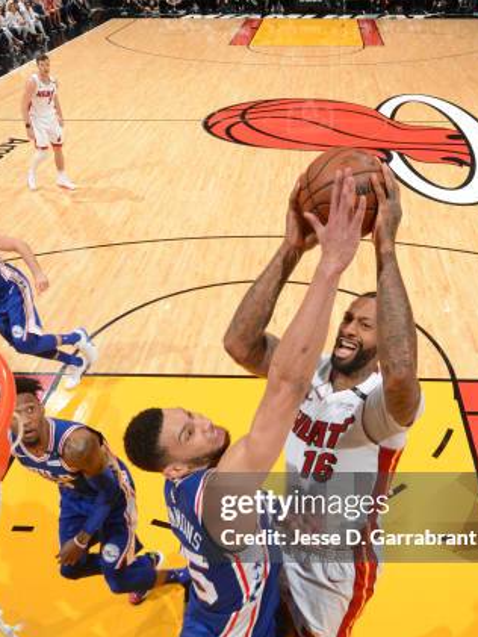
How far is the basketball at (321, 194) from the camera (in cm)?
199.1
